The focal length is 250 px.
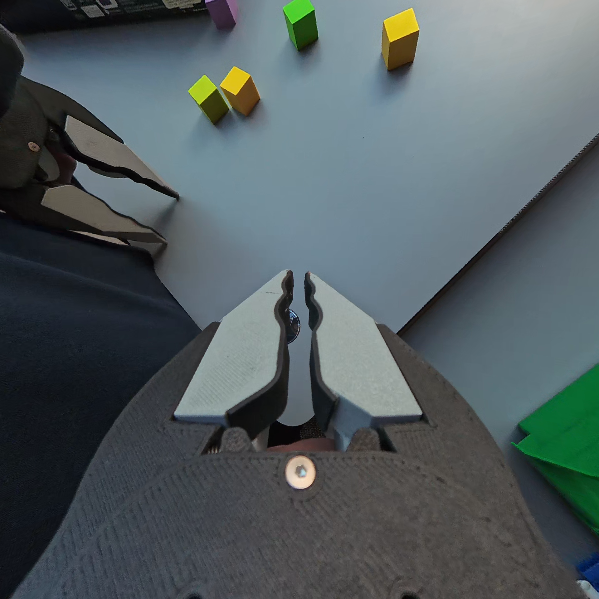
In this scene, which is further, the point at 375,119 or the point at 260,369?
the point at 375,119

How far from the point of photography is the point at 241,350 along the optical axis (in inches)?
3.28

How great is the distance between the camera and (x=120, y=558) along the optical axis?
1.55 inches

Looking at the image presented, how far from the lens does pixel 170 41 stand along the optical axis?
1.043 ft

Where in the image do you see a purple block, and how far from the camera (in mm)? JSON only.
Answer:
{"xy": [223, 13], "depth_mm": 286}

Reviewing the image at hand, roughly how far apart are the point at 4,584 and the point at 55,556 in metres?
0.120

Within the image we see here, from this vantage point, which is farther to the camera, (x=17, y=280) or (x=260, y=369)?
(x=17, y=280)

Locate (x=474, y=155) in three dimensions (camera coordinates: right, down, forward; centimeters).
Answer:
(14.9, -12.3, 21.4)

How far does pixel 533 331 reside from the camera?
242mm

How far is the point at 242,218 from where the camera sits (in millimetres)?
261

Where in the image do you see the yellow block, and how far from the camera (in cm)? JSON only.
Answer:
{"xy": [240, 90], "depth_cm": 25.4}

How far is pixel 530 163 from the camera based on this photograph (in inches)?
7.98

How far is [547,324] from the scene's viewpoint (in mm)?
239

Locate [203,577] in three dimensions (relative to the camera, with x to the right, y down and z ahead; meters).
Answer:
(-0.014, 0.042, 0.038)

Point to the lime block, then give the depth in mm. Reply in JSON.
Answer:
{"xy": [209, 99], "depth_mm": 263}

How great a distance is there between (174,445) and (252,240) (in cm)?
22.0

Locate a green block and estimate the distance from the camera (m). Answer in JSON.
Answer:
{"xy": [300, 24], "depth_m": 0.249}

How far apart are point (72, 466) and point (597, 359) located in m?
0.399

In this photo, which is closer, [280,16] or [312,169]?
[312,169]

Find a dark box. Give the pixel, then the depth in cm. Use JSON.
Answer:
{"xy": [113, 9], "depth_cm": 32.7}

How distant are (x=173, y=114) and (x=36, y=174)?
0.593 feet

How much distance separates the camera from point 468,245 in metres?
0.206

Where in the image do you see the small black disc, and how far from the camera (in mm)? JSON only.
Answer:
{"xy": [293, 325], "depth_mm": 234}
